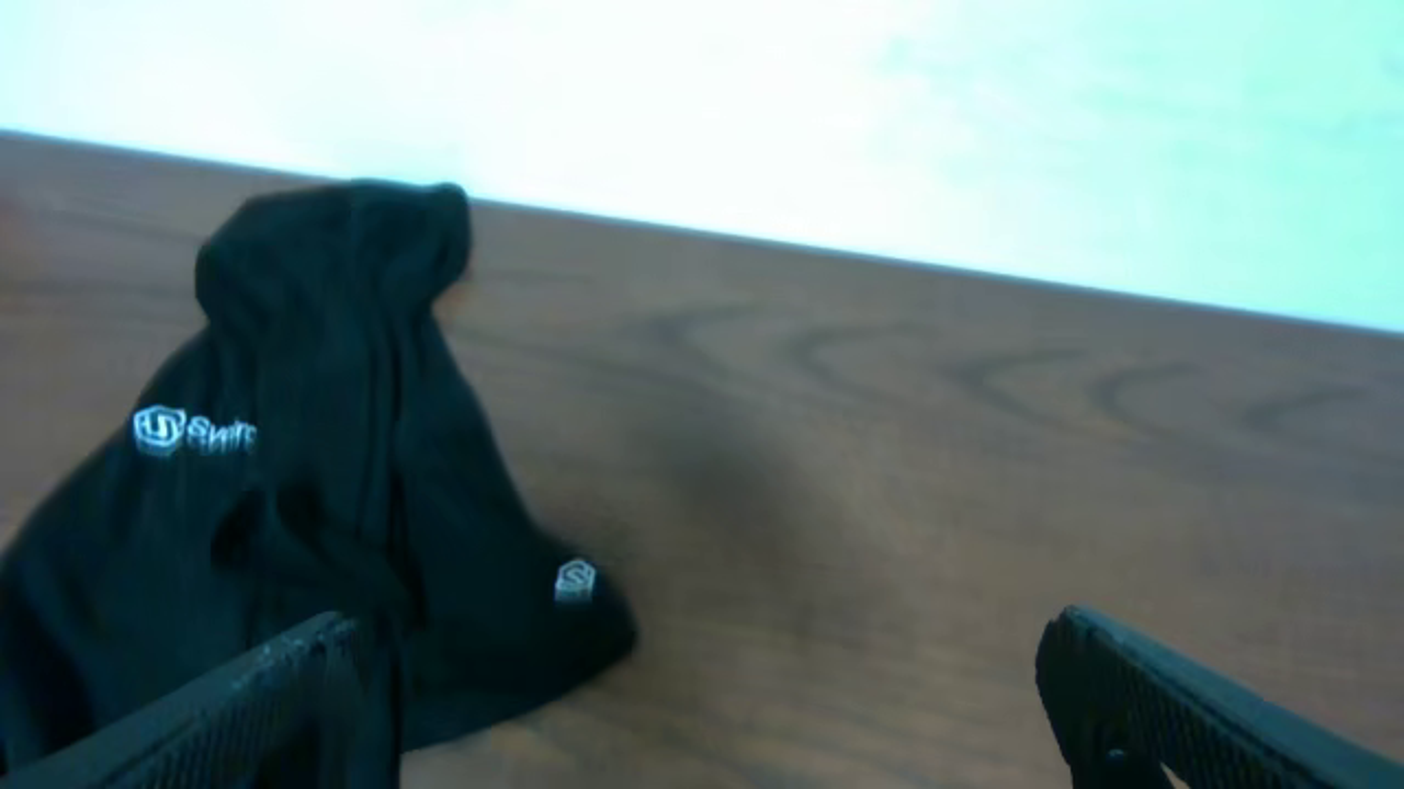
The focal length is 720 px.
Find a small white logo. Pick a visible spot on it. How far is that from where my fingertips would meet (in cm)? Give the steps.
Where the fingertips would meet: at (700, 647), depth ≈ 9.5 cm
Small white logo: at (163, 428), depth ≈ 35.5 cm
Ahead = object depth - fingertip depth = 35.5 - 9.5 = 26.0 cm
Right of the fingertips ≈ -27.3 cm
Down from the fingertips ≈ -1.7 cm
Distance = sqrt(ahead^2 + right^2 + down^2) = sqrt(26.0^2 + (-27.3)^2 + (-1.7)^2) = 37.7 cm
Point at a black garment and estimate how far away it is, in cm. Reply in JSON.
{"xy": [334, 404], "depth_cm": 36.4}
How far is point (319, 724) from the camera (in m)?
0.084
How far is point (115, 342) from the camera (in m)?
0.402
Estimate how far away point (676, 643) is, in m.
0.338
